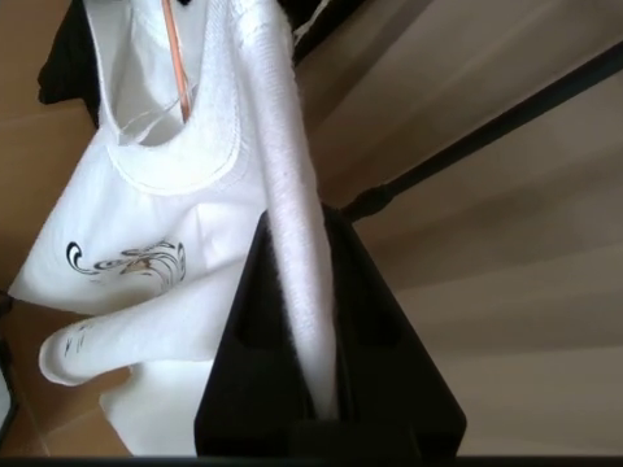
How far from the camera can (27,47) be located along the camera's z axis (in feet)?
3.67

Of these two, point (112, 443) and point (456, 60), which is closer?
point (456, 60)

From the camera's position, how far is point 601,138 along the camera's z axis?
594 millimetres

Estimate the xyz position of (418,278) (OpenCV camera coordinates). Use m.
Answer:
(0.237, 0.101, 0.959)

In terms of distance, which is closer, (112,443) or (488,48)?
(488,48)

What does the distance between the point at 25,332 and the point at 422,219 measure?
3.146 ft

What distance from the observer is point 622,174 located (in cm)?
58.9

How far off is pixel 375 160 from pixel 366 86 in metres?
0.15

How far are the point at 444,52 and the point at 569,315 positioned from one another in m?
0.48

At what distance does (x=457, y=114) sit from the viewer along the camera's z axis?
73.4 cm

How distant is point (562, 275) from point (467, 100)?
1.056 ft

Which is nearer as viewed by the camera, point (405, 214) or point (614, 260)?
point (614, 260)

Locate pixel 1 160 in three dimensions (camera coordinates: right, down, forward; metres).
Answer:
(-0.813, -0.193, 1.011)

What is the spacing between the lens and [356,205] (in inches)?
23.25

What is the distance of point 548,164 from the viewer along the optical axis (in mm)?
658

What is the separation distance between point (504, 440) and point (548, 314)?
1.084 feet

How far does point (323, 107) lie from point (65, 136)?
2.419 ft

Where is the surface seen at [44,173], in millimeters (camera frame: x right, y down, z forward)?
(-726, -165, 1062)

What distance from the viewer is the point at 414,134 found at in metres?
0.81

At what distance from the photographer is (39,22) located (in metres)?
1.16

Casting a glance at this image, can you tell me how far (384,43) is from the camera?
794 mm
